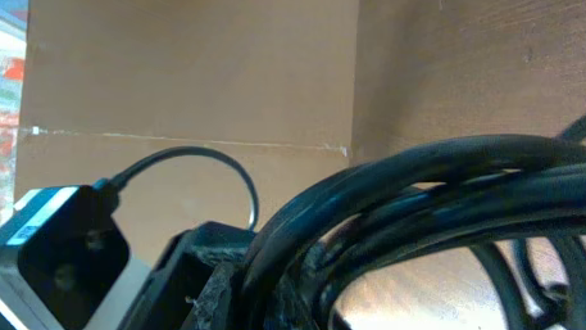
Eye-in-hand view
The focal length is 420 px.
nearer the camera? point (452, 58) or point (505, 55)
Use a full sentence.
Of point (452, 58) and point (505, 55), the lower depth value goes to point (505, 55).
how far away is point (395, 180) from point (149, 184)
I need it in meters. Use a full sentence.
Measured in 3D, the distance from point (149, 184) to point (395, 180) is 0.910 m.
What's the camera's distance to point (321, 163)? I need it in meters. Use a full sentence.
Point (321, 163) has a depth from the camera of 1.006 m.
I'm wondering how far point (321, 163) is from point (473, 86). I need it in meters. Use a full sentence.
Between point (473, 86) and point (321, 163), the distance is 0.498 m.
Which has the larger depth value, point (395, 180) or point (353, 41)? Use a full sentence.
Of point (395, 180) and point (353, 41), the one sitting further away is point (353, 41).
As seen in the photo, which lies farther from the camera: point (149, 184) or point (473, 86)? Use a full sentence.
Of point (149, 184) and point (473, 86), the one farther from the camera is point (149, 184).
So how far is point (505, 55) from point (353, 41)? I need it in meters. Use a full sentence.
Going straight from point (505, 55) to point (353, 41) covers 0.552 m.
